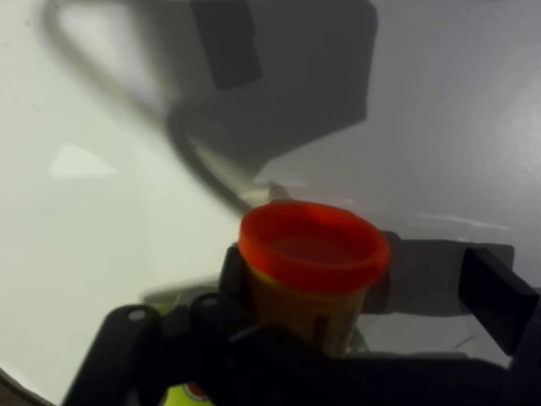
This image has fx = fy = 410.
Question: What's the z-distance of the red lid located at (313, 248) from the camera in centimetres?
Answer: 15 centimetres

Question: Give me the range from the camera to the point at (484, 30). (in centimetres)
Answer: 14 centimetres

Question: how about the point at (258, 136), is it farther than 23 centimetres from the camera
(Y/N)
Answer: N

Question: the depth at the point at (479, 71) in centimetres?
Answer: 14 centimetres

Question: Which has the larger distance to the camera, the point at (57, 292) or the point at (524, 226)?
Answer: the point at (57, 292)

